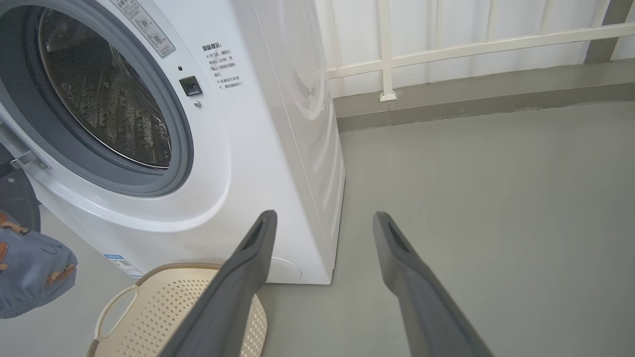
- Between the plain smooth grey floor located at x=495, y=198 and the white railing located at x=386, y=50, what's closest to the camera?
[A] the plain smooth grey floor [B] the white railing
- A
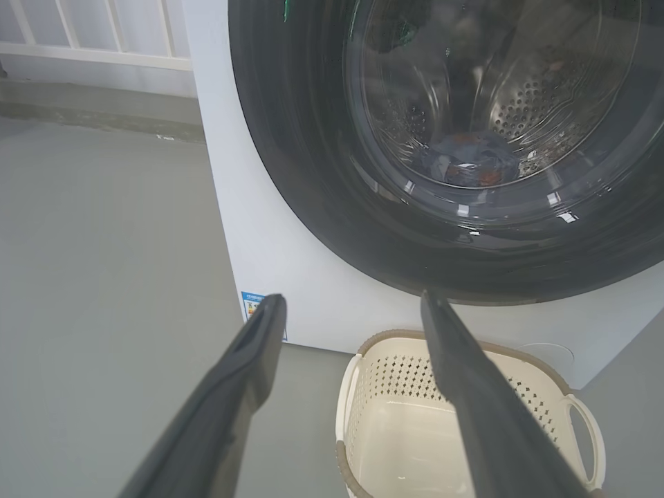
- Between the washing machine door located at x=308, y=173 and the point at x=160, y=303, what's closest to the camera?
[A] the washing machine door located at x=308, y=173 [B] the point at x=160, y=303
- A
